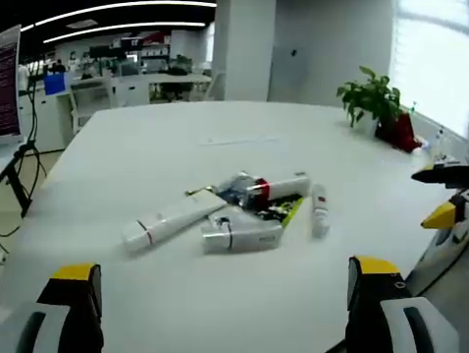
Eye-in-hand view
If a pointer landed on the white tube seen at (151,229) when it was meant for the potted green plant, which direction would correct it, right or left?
Right.
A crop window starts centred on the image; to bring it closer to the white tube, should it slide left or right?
Left.
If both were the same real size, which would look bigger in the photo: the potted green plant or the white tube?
The white tube.
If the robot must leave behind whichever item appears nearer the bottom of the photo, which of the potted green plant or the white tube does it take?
The potted green plant.
